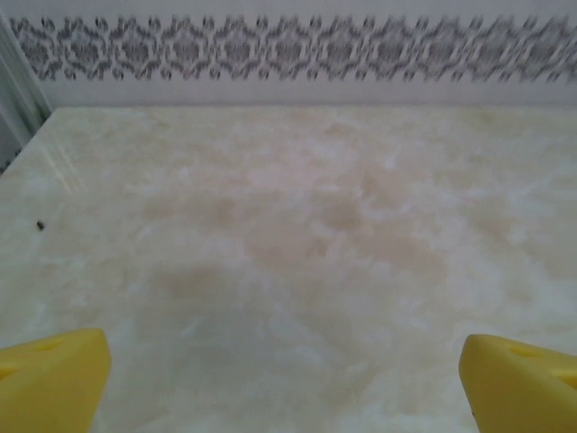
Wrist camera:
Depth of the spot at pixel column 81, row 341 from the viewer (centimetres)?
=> 8.3 centimetres
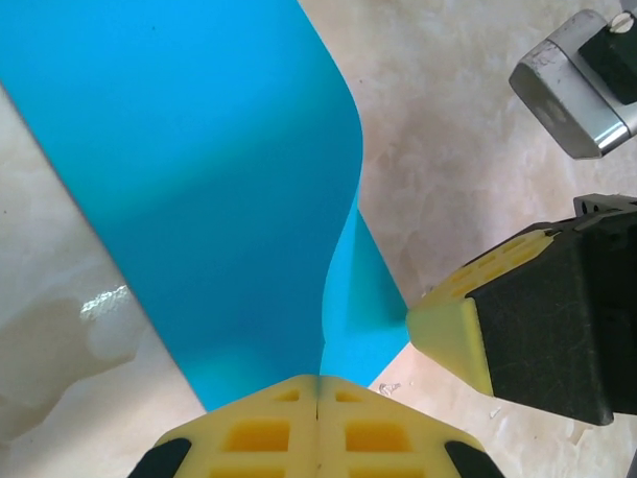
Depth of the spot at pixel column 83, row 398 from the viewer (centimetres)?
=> 11.1 centimetres
